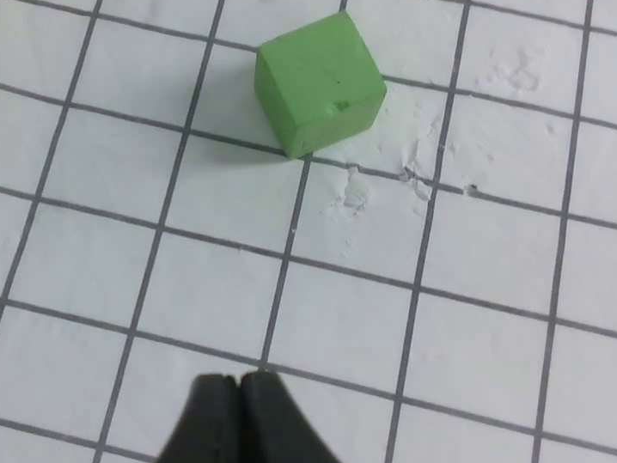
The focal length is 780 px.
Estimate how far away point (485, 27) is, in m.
0.32
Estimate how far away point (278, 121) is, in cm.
29.1
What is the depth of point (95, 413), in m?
0.28
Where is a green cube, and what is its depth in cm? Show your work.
Position in the image: (318, 76)
Edges: (291, 31), (345, 137)
Size in the image = √((345 - 291)² + (137 - 31)²) = 119 px
True size ≈ 4.4 cm
Depth = focal length · true size / size in the image = 780 · 4.4 / 119 = 28.8 cm
